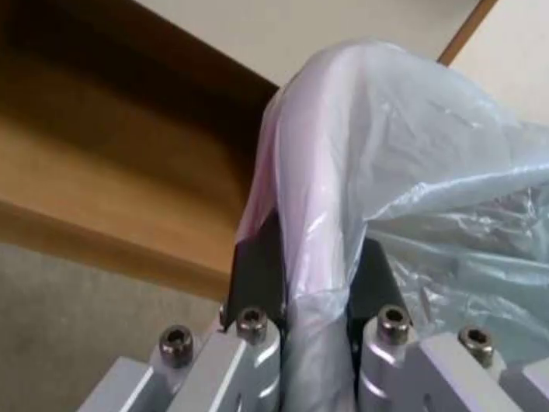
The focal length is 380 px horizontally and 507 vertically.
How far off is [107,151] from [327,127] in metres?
0.438

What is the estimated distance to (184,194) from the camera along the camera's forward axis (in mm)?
527

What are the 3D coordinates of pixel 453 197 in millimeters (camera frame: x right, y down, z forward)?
(68, -2, 145)

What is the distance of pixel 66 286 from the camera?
1.459 feet

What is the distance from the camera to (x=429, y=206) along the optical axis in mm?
144

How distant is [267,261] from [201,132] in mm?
522

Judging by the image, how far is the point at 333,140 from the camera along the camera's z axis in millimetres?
119

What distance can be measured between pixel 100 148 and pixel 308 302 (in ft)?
1.490

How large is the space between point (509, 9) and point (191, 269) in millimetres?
688

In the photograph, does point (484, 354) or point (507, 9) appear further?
point (507, 9)

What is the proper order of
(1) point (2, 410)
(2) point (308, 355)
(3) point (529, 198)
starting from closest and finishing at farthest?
(2) point (308, 355) → (3) point (529, 198) → (1) point (2, 410)

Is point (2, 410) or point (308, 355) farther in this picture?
point (2, 410)

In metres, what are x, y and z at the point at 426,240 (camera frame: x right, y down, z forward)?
(0.062, 0.011, 0.156)

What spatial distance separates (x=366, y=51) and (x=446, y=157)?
4.3cm

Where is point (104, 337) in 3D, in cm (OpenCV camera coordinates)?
(-20.2, 11.8, 44.0)

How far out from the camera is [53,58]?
518mm

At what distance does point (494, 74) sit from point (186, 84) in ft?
2.075

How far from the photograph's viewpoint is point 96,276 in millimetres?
472

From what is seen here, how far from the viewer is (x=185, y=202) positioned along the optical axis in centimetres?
52.0

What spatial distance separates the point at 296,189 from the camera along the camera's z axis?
11.7 cm

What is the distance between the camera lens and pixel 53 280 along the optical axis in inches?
17.32

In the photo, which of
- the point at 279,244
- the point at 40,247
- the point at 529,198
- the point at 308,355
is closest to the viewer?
the point at 308,355

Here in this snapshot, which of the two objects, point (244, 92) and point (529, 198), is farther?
point (244, 92)
